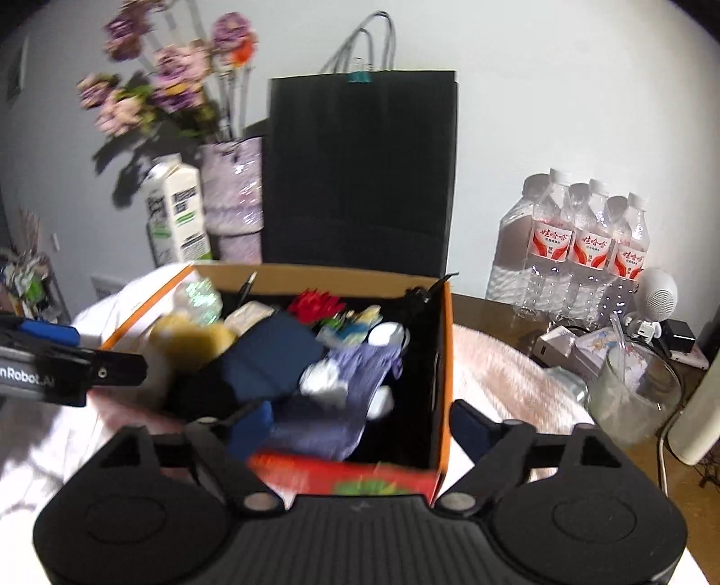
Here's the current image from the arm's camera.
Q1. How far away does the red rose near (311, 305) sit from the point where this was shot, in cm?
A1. approx. 32.8 cm

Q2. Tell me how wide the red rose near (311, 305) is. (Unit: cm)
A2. approx. 3.2 cm

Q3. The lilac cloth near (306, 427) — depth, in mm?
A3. approx. 232 mm

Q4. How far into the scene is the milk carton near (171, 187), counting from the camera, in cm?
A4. approx. 41.9 cm

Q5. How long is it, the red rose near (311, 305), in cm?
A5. approx. 4.9 cm

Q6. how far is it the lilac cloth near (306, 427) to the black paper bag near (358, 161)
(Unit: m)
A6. approx. 0.307 m

